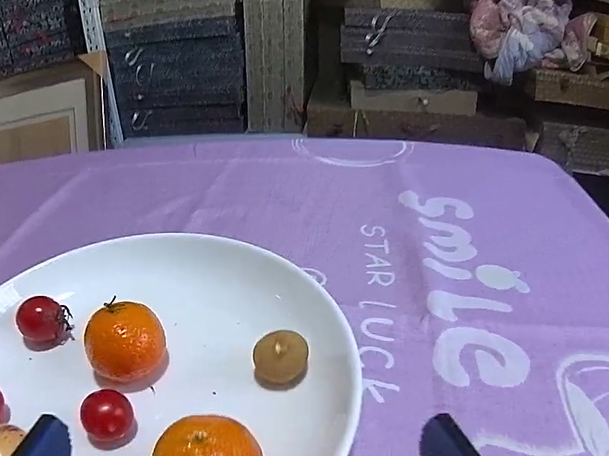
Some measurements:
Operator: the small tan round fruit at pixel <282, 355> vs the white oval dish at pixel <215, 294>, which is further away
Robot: The white oval dish.
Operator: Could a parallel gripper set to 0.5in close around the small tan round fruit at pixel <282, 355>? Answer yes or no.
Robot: No.
